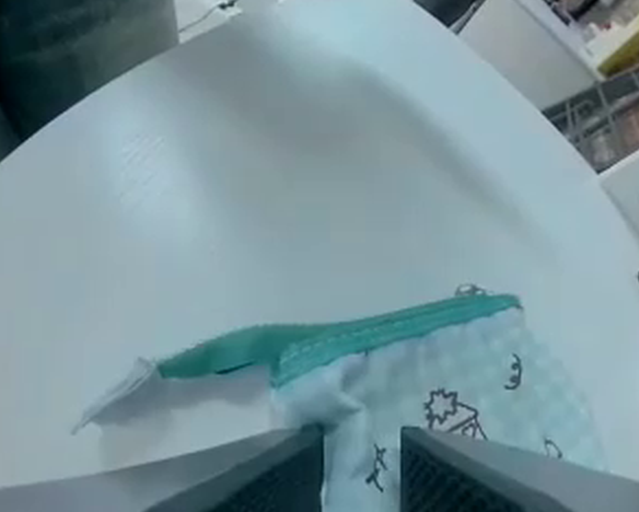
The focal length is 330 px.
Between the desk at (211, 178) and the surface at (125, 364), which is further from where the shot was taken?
the desk at (211, 178)

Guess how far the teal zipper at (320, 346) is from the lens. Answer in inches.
5.1 in

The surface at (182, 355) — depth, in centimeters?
11.0 cm

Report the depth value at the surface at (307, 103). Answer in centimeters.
19.9 cm

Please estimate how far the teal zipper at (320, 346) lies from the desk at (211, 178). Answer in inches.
3.7 in

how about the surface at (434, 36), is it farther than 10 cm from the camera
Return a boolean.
true

